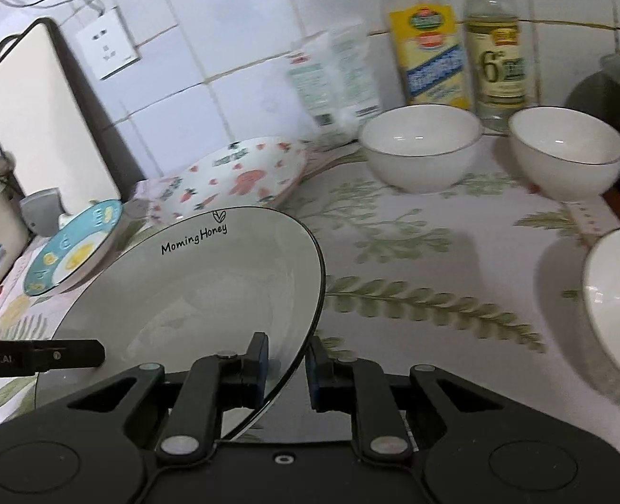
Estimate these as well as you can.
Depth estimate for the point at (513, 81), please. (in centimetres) around 32.5 centimetres
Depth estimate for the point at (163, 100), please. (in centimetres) around 46.4 centimetres
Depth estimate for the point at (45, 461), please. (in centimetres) around 4.0 centimetres
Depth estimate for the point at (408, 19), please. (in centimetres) around 30.5 centimetres
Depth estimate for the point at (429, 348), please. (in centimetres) around 20.8 centimetres
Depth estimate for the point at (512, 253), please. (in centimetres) around 24.2 centimetres
